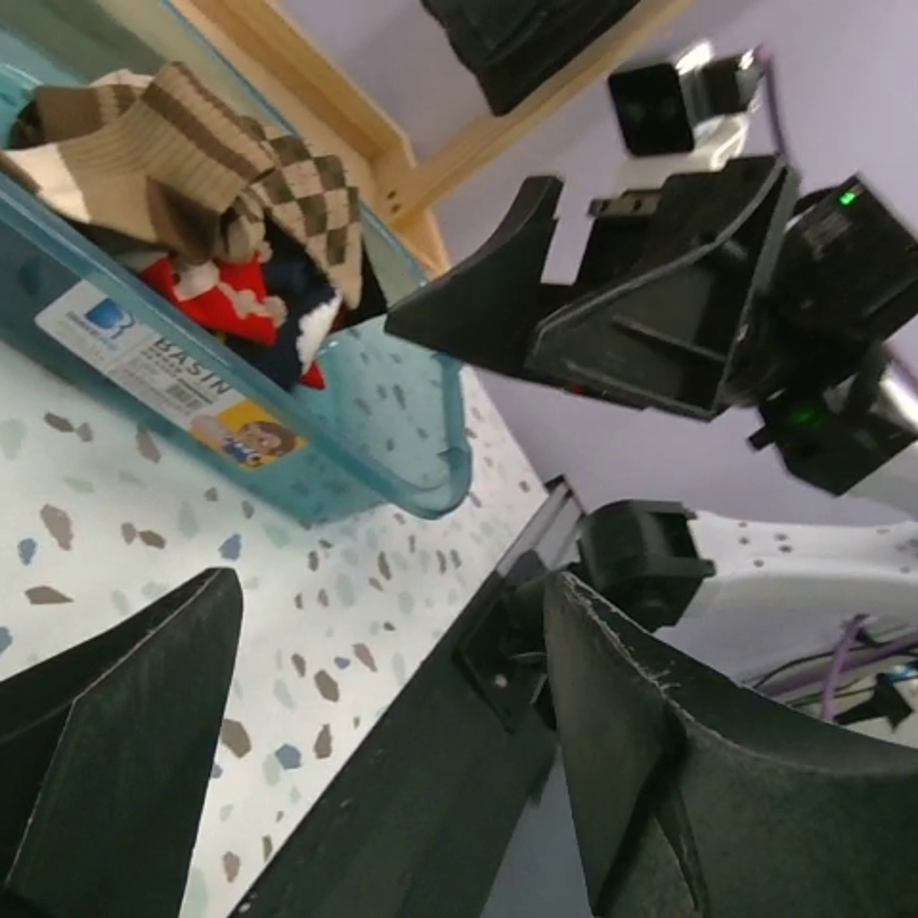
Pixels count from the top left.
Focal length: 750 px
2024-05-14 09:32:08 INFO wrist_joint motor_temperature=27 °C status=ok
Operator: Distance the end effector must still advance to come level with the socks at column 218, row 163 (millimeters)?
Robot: 274 millimeters
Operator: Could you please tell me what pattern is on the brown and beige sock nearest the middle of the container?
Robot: Checkered
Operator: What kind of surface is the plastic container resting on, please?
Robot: A white speckled, terrazzo-style tabletop
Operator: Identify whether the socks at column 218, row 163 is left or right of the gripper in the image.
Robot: left
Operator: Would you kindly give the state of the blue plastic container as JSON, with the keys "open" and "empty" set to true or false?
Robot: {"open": true, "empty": false}
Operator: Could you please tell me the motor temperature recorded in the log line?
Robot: 27 °C
